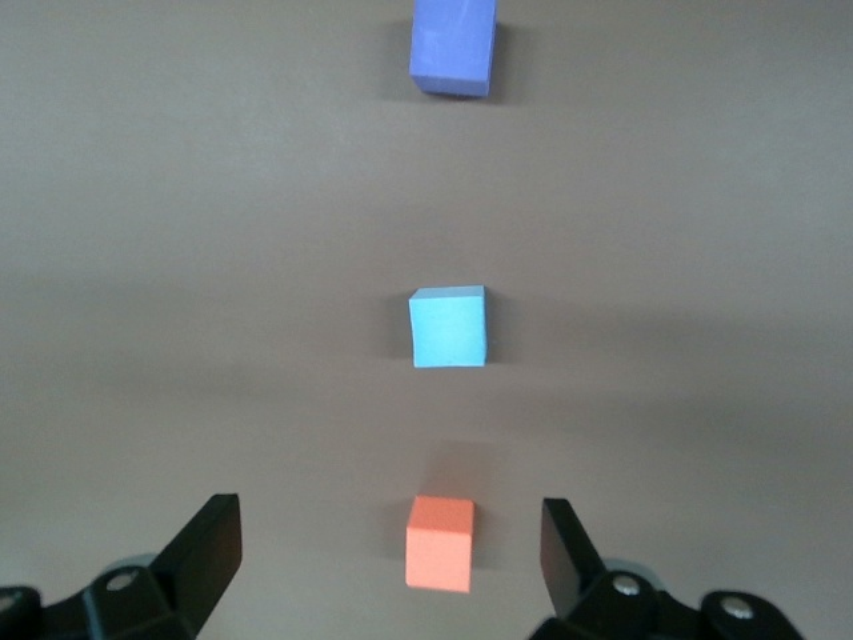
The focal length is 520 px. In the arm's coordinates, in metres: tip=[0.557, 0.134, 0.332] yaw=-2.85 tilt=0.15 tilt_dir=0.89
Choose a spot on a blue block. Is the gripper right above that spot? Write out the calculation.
Blue block: pixel (449, 327)
Going straight down, the gripper lands at: (453, 328)
Gap right in the picture ≈ -0.004 m
Gap up in the picture ≈ 0.001 m
Picture right, in the arm's axes = (cos(yaw), sin(yaw)) = (cos(-2.85), sin(-2.85)) = (-0.958, -0.287)
Picture up, in the arm's axes = (-sin(yaw), cos(yaw)) = (0.287, -0.958)
Move = gap right × picture right + gap up × picture up = -0.004 × (-0.958, -0.287) + 0.001 × (0.287, -0.958) = (0.004, 0.000) m
Target = tip + move = (0.557, 0.134) + (0.004, 0.000) = (0.561, 0.134) m
Length of the move = √(0.004² + 0.000²) = 0.004 m
Lined up (within 0.02 m)? 0.004 < 0.02, so yes
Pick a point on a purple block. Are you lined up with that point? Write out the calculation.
Purple block: pixel (453, 46)
Going straight down, the gripper lands at: (453, 328)
Gap right in the picture ≈ 0.001 m
Gap up in the picture ≈ 0.217 m
Picture right, in the arm's axes = (cos(yaw), sin(yaw)) = (cos(-2.85), sin(-2.85)) = (-0.958, -0.287)
Picture up, in the arm's axes = (-sin(yaw), cos(yaw)) = (0.287, -0.958)
Move = gap right × picture right + gap up × picture up = 0.001 × (-0.958, -0.287) + 0.217 × (0.287, -0.958) = (0.061, -0.208) m
Target = tip + move = (0.557, 0.134) + (0.061, -0.208) = (0.618, -0.074) m
Length of the move = √(0.061² + (-0.208)²) = 0.217 m
Lined up (within 0.02 m)? 0.217 ≥ 0.02, so no
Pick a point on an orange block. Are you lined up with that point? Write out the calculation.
Orange block: pixel (440, 544)
Going straight down, the gripper lands at: (453, 328)
Gap right in the picture ≈ -0.014 m
Gap up in the picture ≈ -0.212 m
Picture right, in the arm's axes = (cos(yaw), sin(yaw)) = (cos(-2.85), sin(-2.85)) = (-0.958, -0.287)
Picture up, in the arm's axes = (-sin(yaw), cos(yaw)) = (0.287, -0.958)
Move = gap right × picture right + gap up × picture up = -0.014 × (-0.958, -0.287) + (-0.212) × (0.287, -0.958) = (-0.047, 0.207) m
Target = tip + move = (0.557, 0.134) + (-0.047, 0.207) = (0.510, 0.341) m
Length of the move = √((-0.047)² + 0.207²) = 0.212 m
Lined up (within 0.02 m)? 0.212 ≥ 0.02, so no
